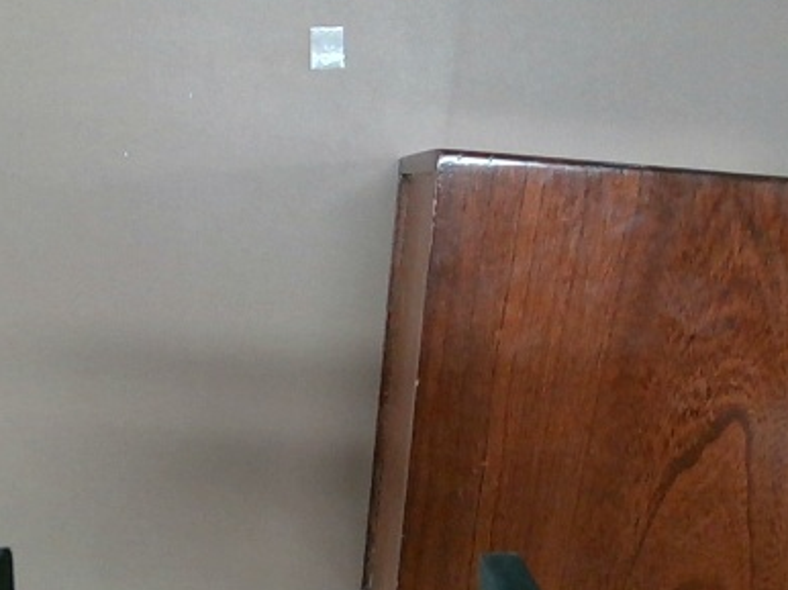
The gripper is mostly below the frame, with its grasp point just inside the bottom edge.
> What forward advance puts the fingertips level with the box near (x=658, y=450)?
Approx. 22.0 centimeters.
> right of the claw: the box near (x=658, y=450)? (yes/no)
Yes.
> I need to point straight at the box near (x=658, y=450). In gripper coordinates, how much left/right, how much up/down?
18.8 centimeters to the right and 4.5 centimeters down.
